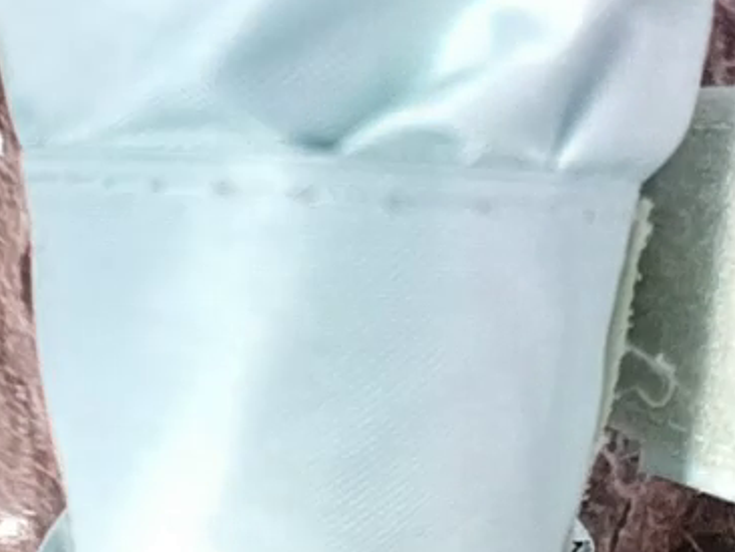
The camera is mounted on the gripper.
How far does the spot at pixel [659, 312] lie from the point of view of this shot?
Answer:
~8.2 cm
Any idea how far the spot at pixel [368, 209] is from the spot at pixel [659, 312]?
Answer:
~4.9 cm
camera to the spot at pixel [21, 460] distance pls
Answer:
~13.3 cm
